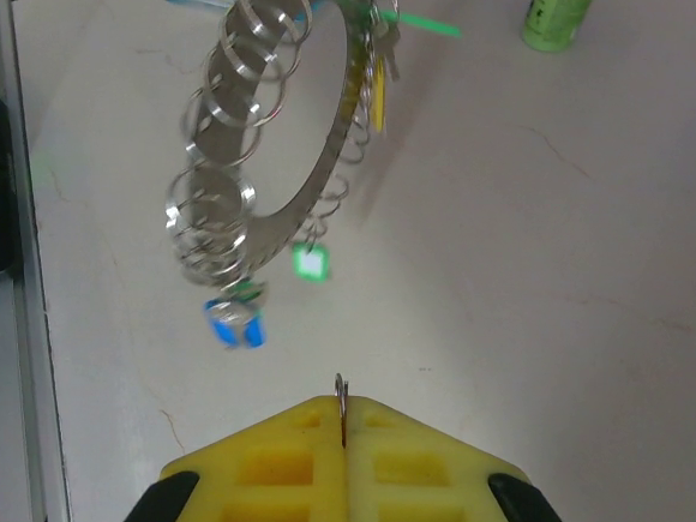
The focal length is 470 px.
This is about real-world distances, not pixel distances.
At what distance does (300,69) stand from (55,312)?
0.295 m

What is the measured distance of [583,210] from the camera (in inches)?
14.11

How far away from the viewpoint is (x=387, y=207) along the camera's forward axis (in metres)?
0.365

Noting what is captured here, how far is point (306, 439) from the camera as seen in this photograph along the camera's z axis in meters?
0.073

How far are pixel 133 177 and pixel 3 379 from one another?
17.6 centimetres

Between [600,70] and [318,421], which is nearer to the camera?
[318,421]

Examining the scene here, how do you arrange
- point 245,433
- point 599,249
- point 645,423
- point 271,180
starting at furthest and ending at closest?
1. point 271,180
2. point 599,249
3. point 645,423
4. point 245,433

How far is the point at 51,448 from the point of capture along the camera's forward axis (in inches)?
11.36

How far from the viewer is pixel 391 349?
311 mm

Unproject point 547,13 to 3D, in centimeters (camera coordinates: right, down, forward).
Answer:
(17.6, -21.8, 41.2)

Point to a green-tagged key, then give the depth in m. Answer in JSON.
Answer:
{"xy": [310, 262], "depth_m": 0.340}

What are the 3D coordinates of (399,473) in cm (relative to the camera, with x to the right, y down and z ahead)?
(0.8, 3.3, 7.4)

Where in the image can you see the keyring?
[340, 132]

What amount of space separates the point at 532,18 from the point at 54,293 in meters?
0.463

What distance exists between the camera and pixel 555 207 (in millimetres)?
361

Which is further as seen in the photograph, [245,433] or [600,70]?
[600,70]

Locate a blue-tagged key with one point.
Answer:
(239,324)

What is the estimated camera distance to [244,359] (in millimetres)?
311

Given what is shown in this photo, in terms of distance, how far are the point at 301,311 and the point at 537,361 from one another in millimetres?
157

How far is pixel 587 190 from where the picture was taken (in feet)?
1.205
